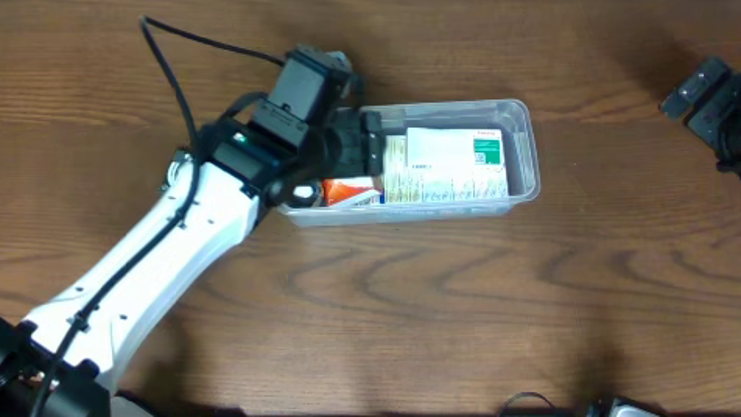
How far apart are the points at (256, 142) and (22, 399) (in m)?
0.243
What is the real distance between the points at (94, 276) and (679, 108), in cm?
55.2
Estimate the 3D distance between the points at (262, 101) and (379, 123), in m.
0.162
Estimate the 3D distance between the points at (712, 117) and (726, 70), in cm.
4.9
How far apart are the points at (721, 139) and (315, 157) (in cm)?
37.2
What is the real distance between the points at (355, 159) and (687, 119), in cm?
31.1
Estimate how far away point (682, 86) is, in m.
0.672
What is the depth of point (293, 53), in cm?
58.4
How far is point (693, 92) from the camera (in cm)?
67.1
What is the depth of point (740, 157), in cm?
61.9
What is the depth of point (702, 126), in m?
0.657
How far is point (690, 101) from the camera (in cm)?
67.3
